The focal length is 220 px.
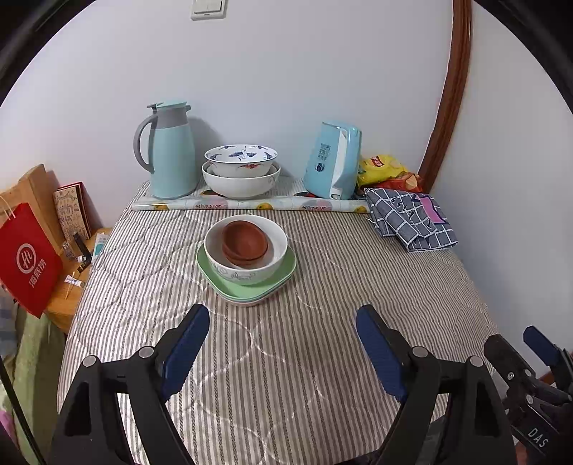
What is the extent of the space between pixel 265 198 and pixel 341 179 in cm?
18.5

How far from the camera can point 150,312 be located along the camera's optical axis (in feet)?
0.94

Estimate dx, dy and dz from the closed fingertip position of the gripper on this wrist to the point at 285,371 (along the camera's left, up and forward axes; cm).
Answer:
(-0.4, -12.6, 12.6)

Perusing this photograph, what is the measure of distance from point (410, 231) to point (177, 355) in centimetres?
49.4

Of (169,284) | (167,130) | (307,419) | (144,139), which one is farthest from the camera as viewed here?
(144,139)

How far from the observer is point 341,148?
18.52 inches

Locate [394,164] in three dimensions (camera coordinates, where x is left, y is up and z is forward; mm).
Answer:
(-343, 259, 578)

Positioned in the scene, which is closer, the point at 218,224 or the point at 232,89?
the point at 218,224

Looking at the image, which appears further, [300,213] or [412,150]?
[412,150]

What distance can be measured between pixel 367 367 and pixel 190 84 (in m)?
0.73

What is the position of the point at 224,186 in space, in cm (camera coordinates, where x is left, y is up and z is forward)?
(12.9, 13.6, 45.7)

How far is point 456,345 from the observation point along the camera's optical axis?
11.49 inches

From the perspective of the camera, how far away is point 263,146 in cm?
55.7

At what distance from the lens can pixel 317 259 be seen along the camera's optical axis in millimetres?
412

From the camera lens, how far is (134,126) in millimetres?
456

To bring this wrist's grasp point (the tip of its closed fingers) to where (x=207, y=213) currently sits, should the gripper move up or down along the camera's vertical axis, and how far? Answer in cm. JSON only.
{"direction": "up", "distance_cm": 11.5}

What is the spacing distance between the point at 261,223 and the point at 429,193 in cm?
73.9

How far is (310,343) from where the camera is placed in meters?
0.29

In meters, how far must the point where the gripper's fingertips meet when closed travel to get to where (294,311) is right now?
0.21

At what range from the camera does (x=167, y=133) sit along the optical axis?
1.295 feet

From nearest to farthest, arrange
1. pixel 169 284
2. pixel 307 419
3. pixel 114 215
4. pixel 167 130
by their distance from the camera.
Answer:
pixel 307 419, pixel 169 284, pixel 167 130, pixel 114 215

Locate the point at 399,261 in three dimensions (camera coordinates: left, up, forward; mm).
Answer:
(-259, -29, 440)

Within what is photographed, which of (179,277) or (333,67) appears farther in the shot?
(333,67)

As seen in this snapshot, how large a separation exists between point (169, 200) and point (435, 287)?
643 mm

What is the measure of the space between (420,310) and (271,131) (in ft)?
1.90

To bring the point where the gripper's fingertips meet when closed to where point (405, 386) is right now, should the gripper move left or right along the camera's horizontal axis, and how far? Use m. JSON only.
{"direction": "right", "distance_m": 0.043}

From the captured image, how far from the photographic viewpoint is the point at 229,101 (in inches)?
18.97
